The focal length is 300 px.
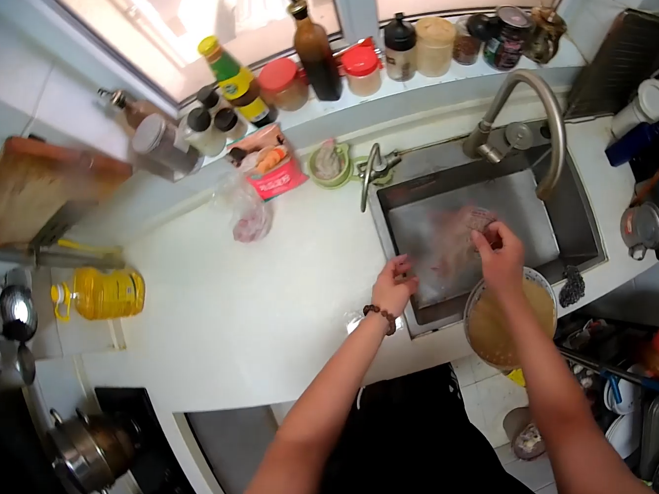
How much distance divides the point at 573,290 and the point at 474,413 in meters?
1.096

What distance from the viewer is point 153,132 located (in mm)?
507

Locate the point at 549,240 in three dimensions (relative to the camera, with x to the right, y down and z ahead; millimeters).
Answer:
(700, -19, 789)

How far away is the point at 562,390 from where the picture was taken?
0.282m

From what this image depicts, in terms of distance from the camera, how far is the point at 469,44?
1.601 ft

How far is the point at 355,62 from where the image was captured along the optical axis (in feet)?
1.640

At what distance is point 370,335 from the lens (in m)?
0.451

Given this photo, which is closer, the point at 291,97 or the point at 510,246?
the point at 510,246

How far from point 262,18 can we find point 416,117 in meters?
1.093

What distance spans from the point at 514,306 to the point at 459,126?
51.3 centimetres

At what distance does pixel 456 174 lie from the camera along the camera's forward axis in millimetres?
729

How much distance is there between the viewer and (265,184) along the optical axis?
0.709 metres

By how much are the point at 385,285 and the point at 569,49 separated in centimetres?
79.2

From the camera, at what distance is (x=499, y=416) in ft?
4.053

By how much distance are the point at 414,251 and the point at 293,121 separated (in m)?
0.544

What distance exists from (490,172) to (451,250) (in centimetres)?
39.6

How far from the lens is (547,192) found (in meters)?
0.359

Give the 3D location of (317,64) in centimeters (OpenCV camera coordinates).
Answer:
(-3.5, -33.4, 48.9)

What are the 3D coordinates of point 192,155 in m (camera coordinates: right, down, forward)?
(-0.319, -0.200, 0.621)
